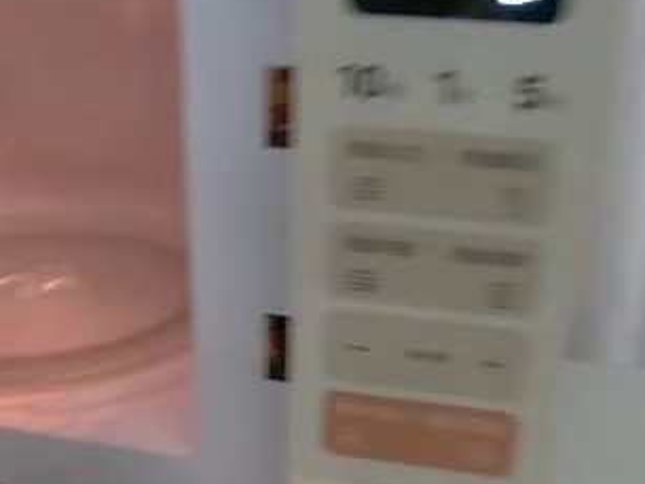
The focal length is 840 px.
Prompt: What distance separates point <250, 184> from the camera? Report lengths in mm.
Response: 248 millimeters.

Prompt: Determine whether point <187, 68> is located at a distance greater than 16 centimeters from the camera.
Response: Yes.

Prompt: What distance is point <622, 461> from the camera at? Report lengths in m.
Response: 0.401 meters.

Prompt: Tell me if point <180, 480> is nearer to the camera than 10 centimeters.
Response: No.

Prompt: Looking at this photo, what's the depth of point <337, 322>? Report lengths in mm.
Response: 250 millimeters.

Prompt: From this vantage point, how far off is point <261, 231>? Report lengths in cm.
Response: 25.1 centimeters.

